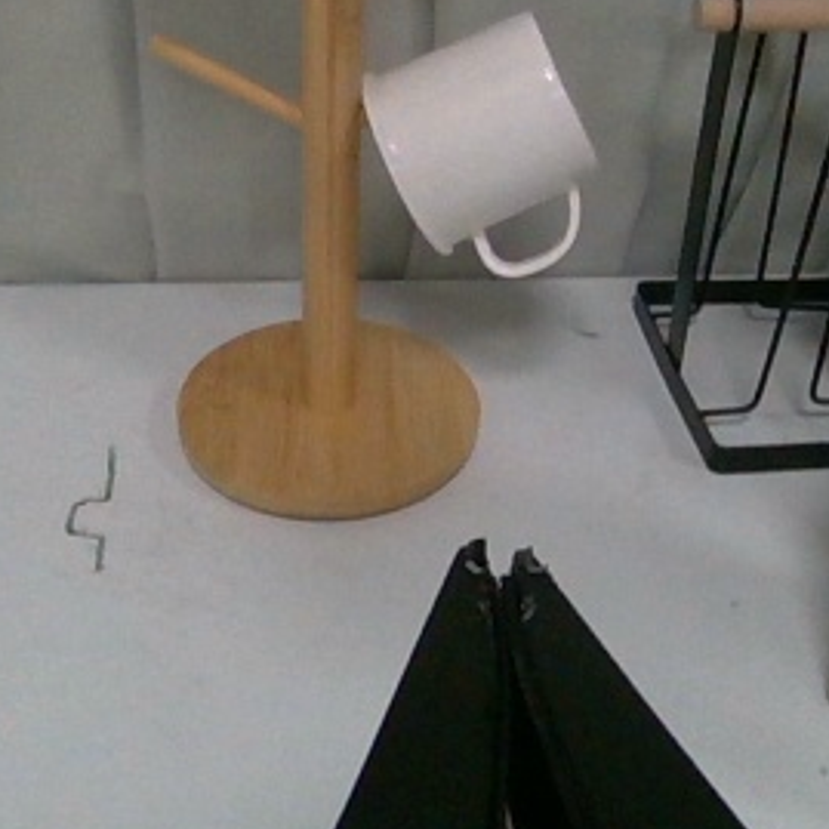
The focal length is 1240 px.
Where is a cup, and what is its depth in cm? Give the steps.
Pixel: (479, 134)
Endpoints: (402, 195), (577, 118)
Span in pixels = √((577 − 402)² + (195 − 118)²) = 191 px
Real span ≈ 6.5 cm
Depth = focal length × real span / span in pixels = 1240 × 6.5 / 191 = 42.2 cm
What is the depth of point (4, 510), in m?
0.47
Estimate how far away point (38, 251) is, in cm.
58.9
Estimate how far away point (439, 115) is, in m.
0.42
